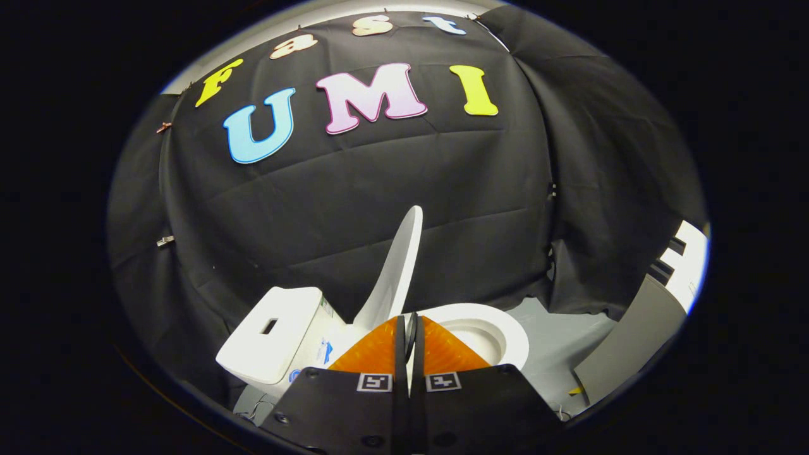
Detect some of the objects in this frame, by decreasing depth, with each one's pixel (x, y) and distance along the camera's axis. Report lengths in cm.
pink letter M: [391, 80], 55.7 cm
white toilet: [288, 332], 32.3 cm

